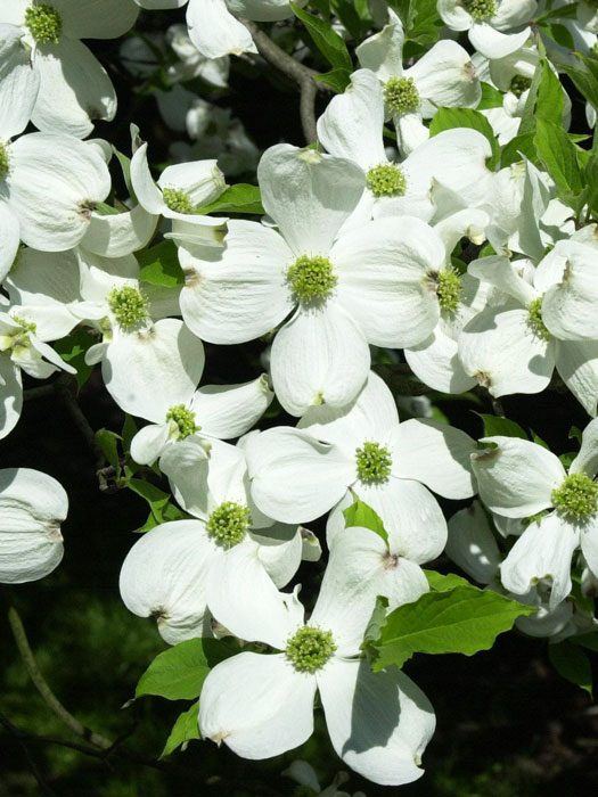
Teleop here, how wide is the twig located at [47, 689] so I can set the jaws?
0.2 inches
Would you mind estimating how wide the tiny green floret located at [310, 649] is?
0.6 inches
Set the gripper width for the white dogwood flower located at [309, 668]: how wide is it?
3.1 inches
i need the depth for the white dogwood flower located at [309, 668]
17.2 inches
Estimate, in the real 3D scene, the distance from the white dogwood flower located at [309, 668] to the twig located at [47, 689].
7.8 inches
Set the gripper width for the tree branch located at [292, 73]: how wide is it?
0.3 inches
depth from camera for the tiny green floret located at [310, 649]
17.2 inches
